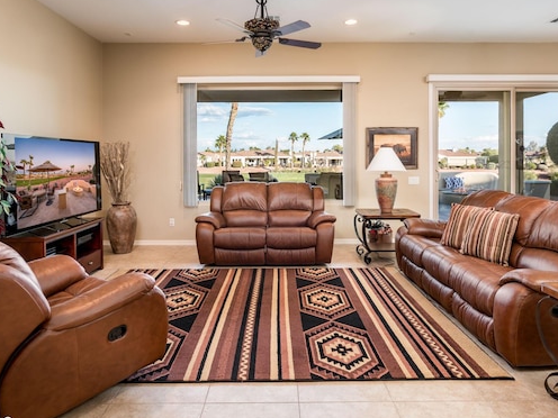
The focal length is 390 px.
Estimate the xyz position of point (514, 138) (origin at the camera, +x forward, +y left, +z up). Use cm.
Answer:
(573, -359, 107)

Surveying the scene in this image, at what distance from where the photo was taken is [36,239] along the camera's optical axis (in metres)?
3.42

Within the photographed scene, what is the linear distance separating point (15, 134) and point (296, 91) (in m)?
3.80

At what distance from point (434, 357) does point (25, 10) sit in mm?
4950

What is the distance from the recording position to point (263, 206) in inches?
204

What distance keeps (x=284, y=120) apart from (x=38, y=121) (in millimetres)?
3402

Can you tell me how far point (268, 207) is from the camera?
5.18 m

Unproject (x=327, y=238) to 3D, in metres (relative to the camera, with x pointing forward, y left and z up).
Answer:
(4.53, -0.58, -0.35)

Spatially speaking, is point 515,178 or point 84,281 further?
point 515,178

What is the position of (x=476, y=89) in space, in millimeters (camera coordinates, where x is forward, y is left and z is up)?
(5729, -3003, 1822)

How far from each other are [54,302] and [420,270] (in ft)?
9.46

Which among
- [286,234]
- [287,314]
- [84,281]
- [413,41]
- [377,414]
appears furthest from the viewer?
[413,41]

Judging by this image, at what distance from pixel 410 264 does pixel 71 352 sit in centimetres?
304

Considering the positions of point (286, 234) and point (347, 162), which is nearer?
point (286, 234)

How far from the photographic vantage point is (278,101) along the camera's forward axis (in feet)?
20.3

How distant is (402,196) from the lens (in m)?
5.89

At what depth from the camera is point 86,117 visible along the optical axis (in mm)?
5357

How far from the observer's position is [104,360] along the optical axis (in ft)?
6.07

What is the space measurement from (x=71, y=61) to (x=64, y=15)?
0.53 meters

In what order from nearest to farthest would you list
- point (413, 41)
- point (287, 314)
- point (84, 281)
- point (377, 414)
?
1. point (377, 414)
2. point (84, 281)
3. point (287, 314)
4. point (413, 41)

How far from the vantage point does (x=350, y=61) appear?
572 cm

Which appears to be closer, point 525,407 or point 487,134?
point 525,407

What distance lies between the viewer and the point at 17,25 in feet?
12.9
